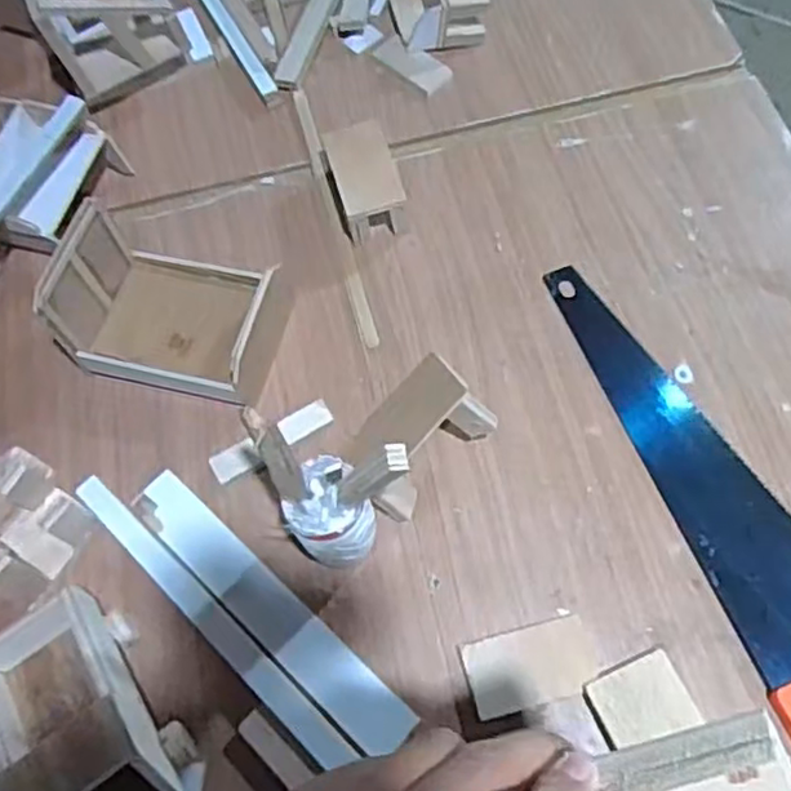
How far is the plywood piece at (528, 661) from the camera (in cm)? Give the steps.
Opposite edges: (467, 685), (593, 650)
True span ≈ 9.9 cm
Apparent span = √((593 − 467)² + (685 − 650)²) = 131 px
Focal length ≈ 810 px
Distance = focal length × true span ÷ apparent span = 810 × 9.9 ÷ 131 = 61.2 cm
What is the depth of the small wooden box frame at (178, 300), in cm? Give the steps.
Opposite edges: (43, 271), (276, 355)
True span ≈ 21.7 cm
Apparent span = √((276 − 43)² + (355 − 271)²) = 248 px
Distance = focal length × true span ÷ apparent span = 810 × 21.7 ÷ 248 = 70.9 cm
